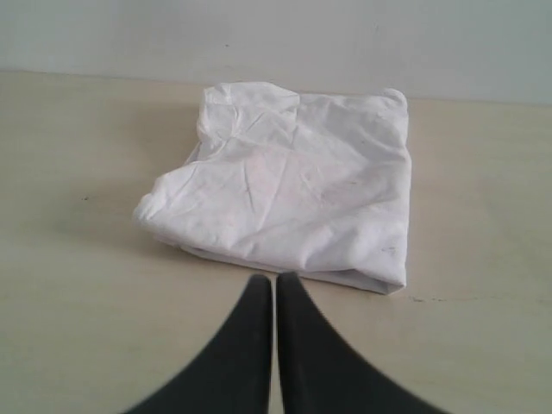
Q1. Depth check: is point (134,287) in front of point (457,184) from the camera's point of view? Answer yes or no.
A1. Yes

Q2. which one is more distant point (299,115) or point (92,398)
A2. Point (299,115)

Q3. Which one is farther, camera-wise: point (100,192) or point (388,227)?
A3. Point (100,192)

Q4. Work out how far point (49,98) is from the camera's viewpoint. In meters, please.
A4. 0.665 metres

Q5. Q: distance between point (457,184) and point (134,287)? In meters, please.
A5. 0.347 metres

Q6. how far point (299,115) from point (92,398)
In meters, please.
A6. 0.371 metres

